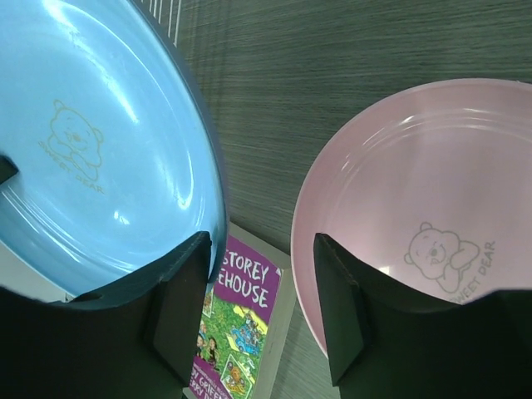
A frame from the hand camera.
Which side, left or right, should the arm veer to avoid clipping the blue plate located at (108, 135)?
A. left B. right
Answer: B
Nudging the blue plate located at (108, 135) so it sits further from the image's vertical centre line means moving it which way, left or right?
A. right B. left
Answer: B
